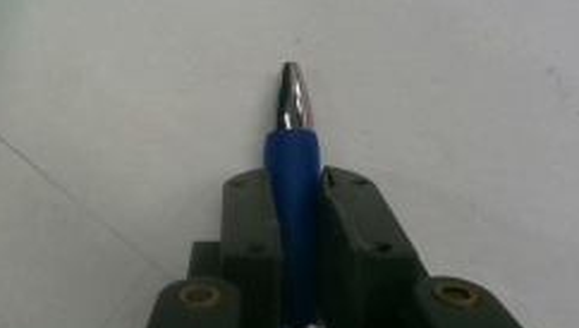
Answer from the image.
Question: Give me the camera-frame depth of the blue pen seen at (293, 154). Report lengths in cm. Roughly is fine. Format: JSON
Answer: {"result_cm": 9}

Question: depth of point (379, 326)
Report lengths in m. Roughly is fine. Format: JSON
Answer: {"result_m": 0.07}

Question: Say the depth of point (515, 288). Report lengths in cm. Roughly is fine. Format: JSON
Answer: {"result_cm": 11}

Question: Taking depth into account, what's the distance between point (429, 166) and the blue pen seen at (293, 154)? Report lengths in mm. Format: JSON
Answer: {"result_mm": 38}

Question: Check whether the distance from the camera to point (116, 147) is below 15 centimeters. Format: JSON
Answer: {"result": true}

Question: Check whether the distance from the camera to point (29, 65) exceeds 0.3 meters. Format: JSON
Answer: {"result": false}

